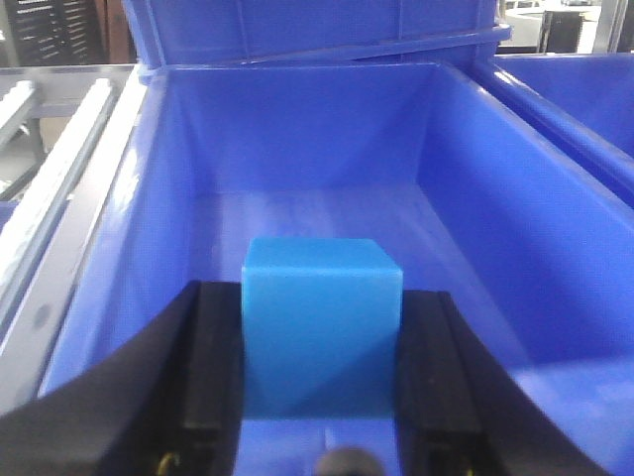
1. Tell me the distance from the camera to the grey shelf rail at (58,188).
705 millimetres
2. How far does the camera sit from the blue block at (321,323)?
102 millimetres
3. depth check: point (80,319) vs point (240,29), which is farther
point (240,29)
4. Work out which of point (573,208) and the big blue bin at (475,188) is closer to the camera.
point (573,208)
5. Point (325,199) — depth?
647 millimetres
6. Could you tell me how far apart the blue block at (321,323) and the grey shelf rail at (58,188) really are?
701 millimetres
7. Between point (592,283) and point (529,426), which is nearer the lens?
point (529,426)
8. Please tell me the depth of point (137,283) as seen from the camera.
317 millimetres
